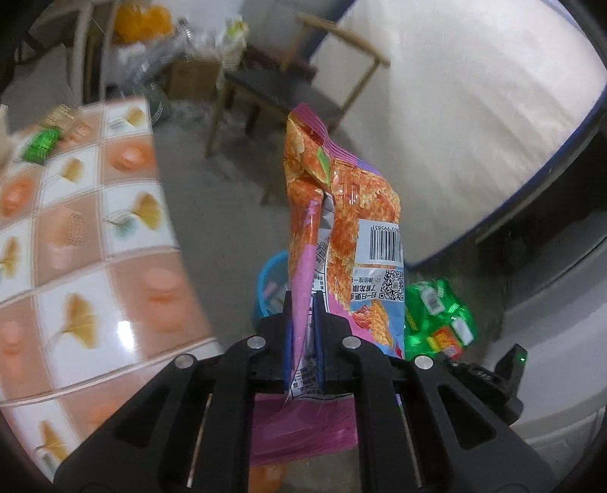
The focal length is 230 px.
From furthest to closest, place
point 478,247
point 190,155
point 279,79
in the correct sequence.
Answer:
point 478,247, point 190,155, point 279,79

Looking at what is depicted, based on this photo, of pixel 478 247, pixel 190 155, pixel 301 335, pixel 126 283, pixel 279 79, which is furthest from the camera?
pixel 478 247

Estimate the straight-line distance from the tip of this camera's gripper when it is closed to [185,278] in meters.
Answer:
0.118

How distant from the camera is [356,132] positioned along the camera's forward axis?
1.182 m

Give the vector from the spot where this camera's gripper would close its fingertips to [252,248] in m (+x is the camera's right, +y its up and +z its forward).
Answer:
(-0.180, 0.011, 0.663)

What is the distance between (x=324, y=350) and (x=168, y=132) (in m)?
1.199

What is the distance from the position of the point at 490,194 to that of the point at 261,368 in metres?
1.115

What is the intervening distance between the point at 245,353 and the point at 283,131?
1.436 m

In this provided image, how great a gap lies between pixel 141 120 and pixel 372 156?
112.4 centimetres

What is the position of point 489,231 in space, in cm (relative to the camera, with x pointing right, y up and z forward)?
(177.1, 9.7, 172.9)

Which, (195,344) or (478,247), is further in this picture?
(478,247)

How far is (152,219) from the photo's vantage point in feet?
0.626

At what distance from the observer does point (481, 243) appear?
2.116 m

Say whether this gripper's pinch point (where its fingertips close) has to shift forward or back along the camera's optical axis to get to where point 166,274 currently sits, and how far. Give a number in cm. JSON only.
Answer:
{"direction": "forward", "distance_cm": 4.3}

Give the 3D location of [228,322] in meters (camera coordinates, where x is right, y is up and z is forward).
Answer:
(-0.221, -0.233, 0.624)

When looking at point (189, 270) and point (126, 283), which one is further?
point (189, 270)

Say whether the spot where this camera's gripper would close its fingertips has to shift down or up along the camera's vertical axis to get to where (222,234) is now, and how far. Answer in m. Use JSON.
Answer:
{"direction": "up", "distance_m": 0.059}

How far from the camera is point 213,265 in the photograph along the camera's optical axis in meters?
0.694

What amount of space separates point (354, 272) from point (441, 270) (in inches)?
58.16

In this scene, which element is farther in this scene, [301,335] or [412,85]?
[412,85]

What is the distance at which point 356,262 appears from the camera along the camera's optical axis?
12.7 centimetres

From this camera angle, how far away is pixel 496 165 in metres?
0.719

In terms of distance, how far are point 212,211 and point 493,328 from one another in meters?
2.157

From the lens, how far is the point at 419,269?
3.896 ft

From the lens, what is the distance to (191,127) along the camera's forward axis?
3.213ft

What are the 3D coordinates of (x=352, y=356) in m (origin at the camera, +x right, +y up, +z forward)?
(0.016, -0.038, 0.070)

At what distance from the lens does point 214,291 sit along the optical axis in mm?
653
